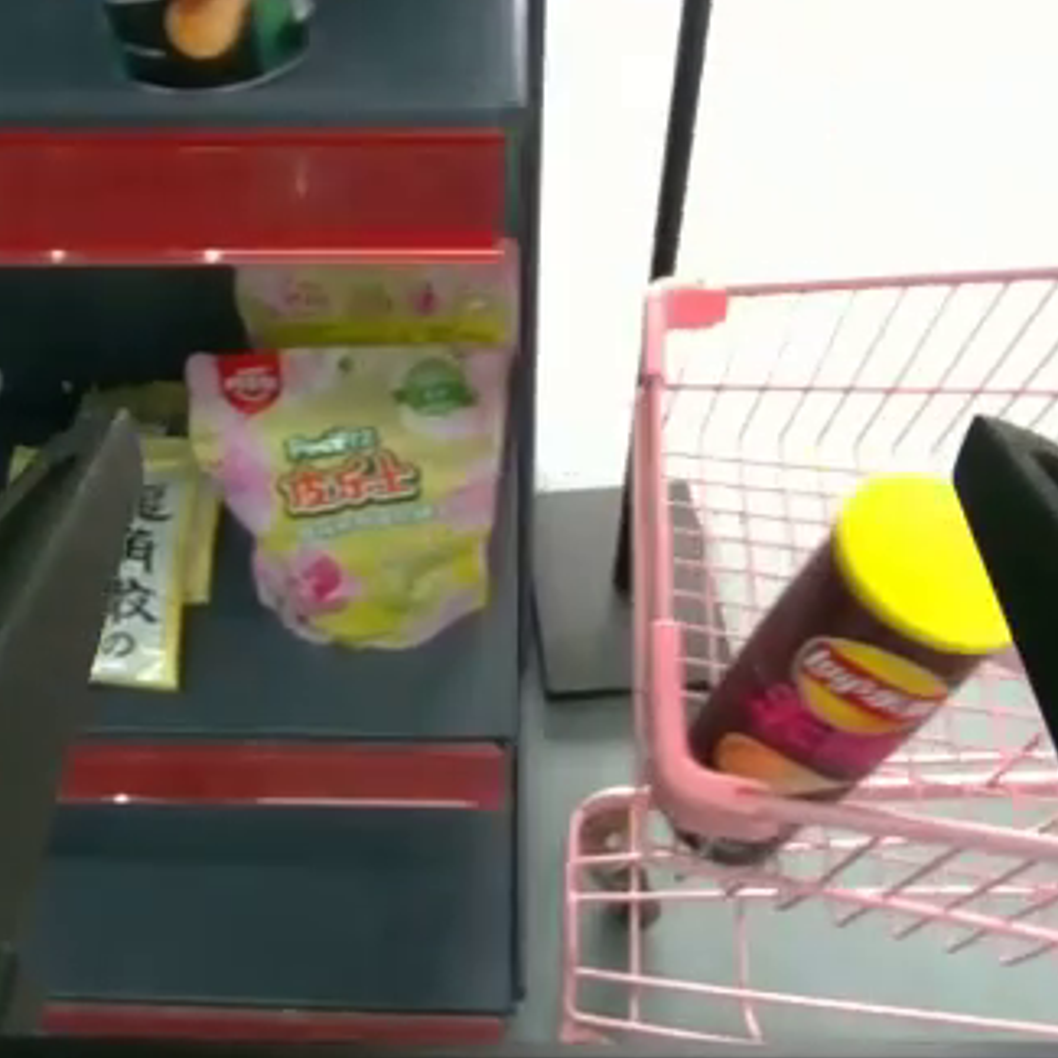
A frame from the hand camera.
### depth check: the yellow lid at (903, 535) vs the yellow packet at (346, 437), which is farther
yellow packet

